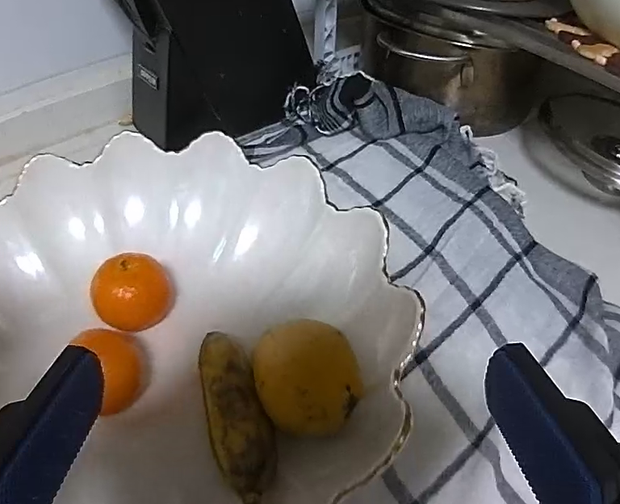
In this picture, how far from the camera is pixel 6,65?
Options: 0.376 m | 0.129 m | 0.221 m
=> 0.376 m
In this picture, how far from the camera is pixel 410,194?
Options: 0.382 m | 0.644 m
=> 0.382 m
In this picture, how far from the camera is pixel 139,436?
Options: 0.234 m | 0.458 m
=> 0.234 m
